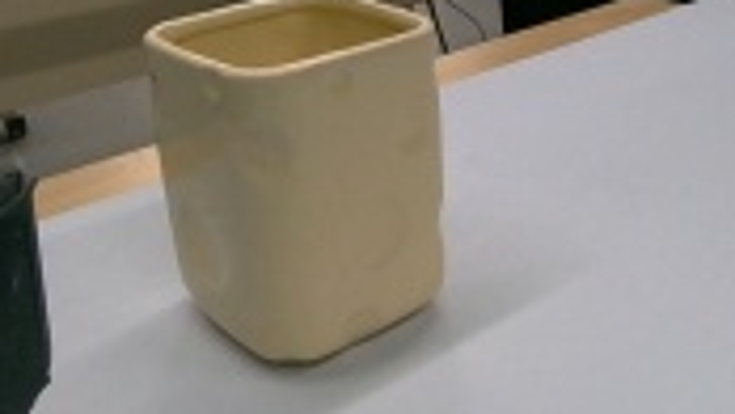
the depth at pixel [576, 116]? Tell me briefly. Maybe 50.8 cm.
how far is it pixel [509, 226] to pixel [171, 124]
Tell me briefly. Just about 16.2 cm.
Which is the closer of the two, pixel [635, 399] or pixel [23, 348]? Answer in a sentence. Pixel [23, 348] is closest.
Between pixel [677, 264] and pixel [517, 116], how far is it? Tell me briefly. Approximately 17.2 cm.
